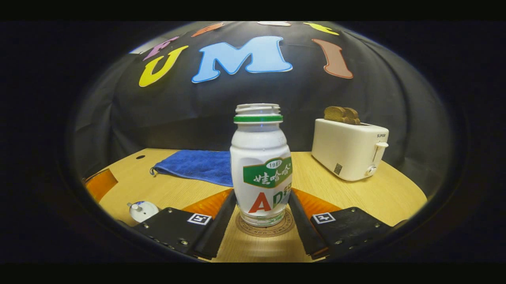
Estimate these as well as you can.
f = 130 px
* **the light wood-grain table at (355, 197) distance from the spot at (291, 134):** 32.3 centimeters
* **deeper object, the spot at (317, 116) vs the light wood-grain table at (355, 197):** the spot at (317, 116)
* **lens-to-spot at (155, 78) distance:** 39.4 centimeters
* **the spot at (320, 75) depth (from camera):** 31.5 centimeters
* **measured distance the spot at (311, 191) to the spot at (214, 138):** 41.2 centimeters
* **closest between the spot at (291, 134) and the spot at (311, 191):** the spot at (311, 191)
* **farther from camera (the spot at (225, 159) vs the spot at (214, 138)):** the spot at (214, 138)
